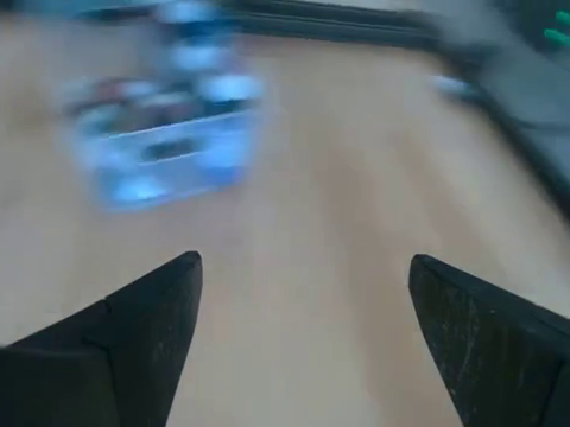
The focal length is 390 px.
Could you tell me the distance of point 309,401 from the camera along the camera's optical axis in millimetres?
229

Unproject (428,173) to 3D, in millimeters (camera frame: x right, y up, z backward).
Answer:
(141, 39, -385)

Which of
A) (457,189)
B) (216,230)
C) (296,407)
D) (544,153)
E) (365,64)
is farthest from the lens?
(365,64)

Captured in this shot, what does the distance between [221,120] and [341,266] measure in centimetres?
14.0

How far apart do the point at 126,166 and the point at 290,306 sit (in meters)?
0.15

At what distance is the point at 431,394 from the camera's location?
24.5 centimetres

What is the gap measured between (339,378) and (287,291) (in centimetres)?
6.7

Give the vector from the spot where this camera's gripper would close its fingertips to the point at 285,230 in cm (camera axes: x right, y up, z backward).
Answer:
(-0.6, 0.5, -19.9)

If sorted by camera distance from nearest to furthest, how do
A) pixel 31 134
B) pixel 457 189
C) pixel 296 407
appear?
1. pixel 296 407
2. pixel 31 134
3. pixel 457 189

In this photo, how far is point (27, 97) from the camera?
0.35 m

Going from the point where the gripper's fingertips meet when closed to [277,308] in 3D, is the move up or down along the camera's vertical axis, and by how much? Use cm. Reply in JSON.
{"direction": "down", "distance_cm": 4.7}

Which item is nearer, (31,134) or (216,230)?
(216,230)

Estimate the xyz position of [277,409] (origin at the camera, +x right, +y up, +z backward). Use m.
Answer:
(-0.005, -0.115, -0.222)

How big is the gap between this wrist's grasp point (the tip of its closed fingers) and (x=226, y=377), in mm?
149

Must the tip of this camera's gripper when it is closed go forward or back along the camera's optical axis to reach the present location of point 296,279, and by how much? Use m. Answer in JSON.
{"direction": "forward", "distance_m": 0.172}

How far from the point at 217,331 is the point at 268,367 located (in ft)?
0.13

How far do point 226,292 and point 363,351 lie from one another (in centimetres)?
10.0

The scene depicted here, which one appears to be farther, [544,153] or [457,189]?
[544,153]

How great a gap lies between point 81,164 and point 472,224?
0.34 meters

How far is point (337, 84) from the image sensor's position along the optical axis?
0.47 metres

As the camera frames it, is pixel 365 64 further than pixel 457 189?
Yes

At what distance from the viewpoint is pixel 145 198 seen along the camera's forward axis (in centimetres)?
29.4

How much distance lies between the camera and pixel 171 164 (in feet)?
0.91

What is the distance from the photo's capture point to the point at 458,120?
1.510 ft

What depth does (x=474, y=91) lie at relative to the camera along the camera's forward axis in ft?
1.58

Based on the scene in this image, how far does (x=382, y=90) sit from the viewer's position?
0.47m

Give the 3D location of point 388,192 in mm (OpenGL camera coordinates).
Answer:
(95, 19, -357)
